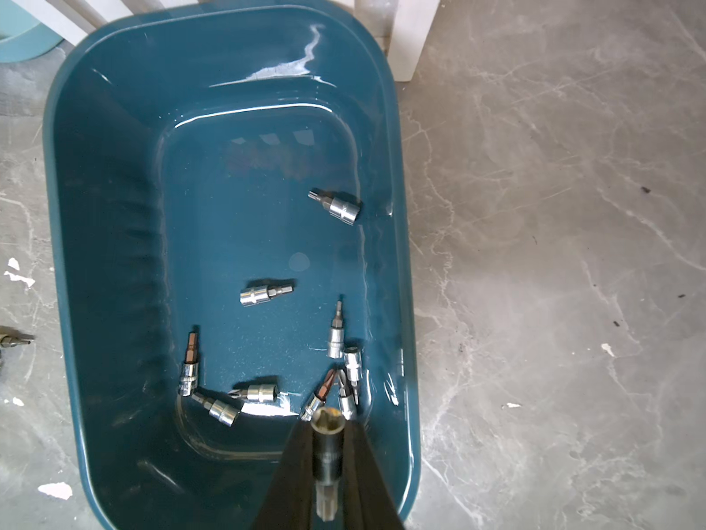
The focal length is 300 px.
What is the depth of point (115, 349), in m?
0.167
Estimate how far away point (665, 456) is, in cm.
19.2
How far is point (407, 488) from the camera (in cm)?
13.7
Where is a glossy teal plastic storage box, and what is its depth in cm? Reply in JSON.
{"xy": [217, 107], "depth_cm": 19.3}
